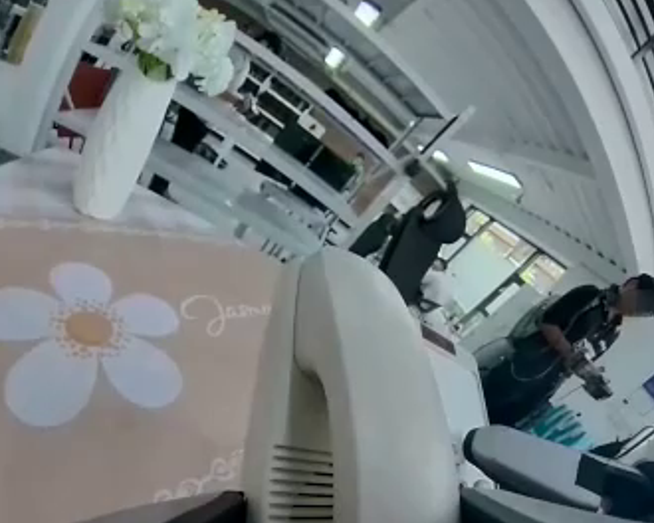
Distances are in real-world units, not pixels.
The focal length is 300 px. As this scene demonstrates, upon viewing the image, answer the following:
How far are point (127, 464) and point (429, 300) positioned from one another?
4.310m

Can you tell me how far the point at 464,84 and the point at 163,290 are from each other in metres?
3.681

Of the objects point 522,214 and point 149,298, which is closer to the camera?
point 149,298

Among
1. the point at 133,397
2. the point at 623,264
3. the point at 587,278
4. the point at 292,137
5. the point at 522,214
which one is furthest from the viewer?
the point at 522,214

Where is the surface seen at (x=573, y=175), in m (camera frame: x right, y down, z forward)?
(2.134, -0.891, 2.243)

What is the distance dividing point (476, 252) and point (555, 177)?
2073 mm

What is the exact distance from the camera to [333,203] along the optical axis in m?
1.831

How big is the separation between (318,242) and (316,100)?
39.27 inches

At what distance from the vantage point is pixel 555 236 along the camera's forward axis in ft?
12.062

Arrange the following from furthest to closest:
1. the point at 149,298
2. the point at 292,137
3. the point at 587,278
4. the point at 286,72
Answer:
the point at 587,278
the point at 292,137
the point at 286,72
the point at 149,298

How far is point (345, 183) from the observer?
8.059ft

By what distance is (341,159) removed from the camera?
239.6 centimetres

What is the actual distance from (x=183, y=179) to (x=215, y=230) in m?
1.445

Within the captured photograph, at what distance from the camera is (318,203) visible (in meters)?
2.567

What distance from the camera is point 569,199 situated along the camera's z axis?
289.3 centimetres

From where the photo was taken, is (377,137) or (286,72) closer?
(286,72)

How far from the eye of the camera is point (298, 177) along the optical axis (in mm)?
1727

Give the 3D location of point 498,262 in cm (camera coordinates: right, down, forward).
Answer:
(266.6, -8.5, 434.8)

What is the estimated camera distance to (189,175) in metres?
1.748

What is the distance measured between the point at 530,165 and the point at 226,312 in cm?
388.4

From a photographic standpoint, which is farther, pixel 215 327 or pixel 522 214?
pixel 522 214

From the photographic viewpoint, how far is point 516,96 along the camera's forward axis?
243.2 cm

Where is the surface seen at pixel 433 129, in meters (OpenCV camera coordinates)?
(1.671, -2.214, 4.778)
